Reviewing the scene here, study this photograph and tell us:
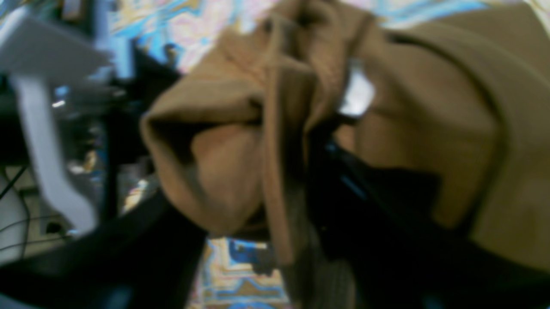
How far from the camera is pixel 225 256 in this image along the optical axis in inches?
7.81

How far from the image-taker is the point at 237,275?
19.5cm

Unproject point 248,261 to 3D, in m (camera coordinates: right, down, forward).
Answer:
(-0.022, 0.087, 0.192)

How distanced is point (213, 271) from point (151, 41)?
0.688 feet

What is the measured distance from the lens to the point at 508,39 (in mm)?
116

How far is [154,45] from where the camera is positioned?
0.209 metres

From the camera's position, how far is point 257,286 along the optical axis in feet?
0.624

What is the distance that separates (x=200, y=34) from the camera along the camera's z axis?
0.196 m

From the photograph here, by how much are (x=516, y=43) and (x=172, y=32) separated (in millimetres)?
232

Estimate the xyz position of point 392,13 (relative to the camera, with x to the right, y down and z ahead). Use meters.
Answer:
(0.078, -0.093, 0.154)

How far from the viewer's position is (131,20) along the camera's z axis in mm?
216

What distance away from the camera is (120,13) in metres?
0.220

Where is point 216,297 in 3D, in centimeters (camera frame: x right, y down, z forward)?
(-5.0, 12.2, 20.2)

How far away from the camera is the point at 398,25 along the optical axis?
0.154 metres
